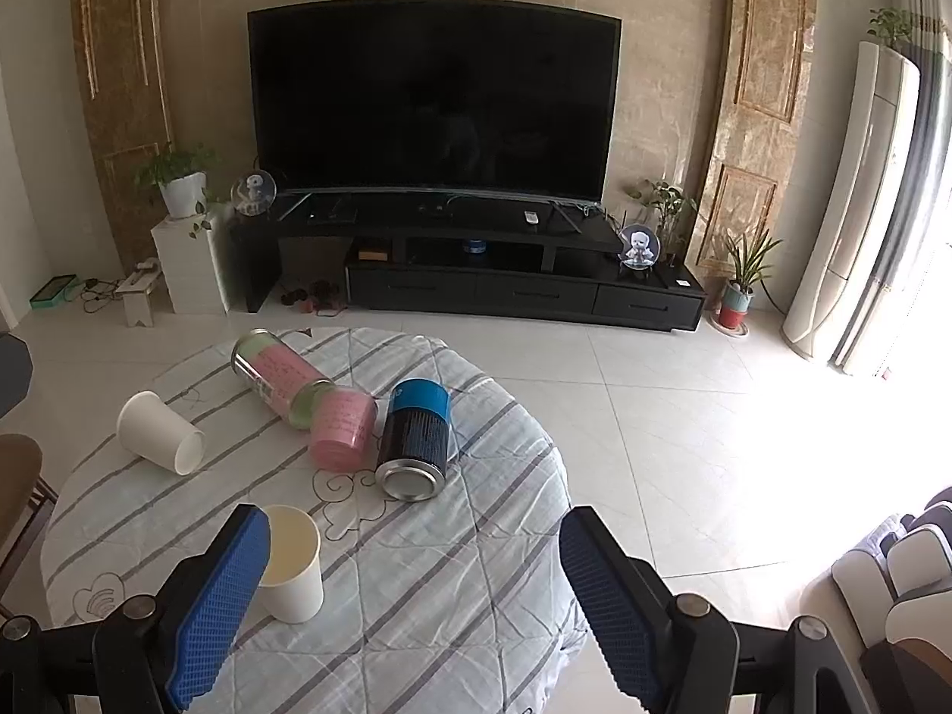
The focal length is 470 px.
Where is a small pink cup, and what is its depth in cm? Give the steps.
Position in the image: (342, 422)
Edges: (328, 469), (352, 390)
Span in the image = √((352 − 328)² + (469 − 390)²) = 83 px
True span ≈ 8.4 cm
Distance from the camera = focal length × true span / span in the image = 470 × 8.4 / 83 = 47.6 cm
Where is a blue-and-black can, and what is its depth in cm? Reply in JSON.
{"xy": [410, 474], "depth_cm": 41.4}
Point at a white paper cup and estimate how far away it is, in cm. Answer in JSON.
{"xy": [153, 429], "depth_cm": 43.5}
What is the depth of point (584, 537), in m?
0.102
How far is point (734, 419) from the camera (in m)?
1.496
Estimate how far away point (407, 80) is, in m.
1.483
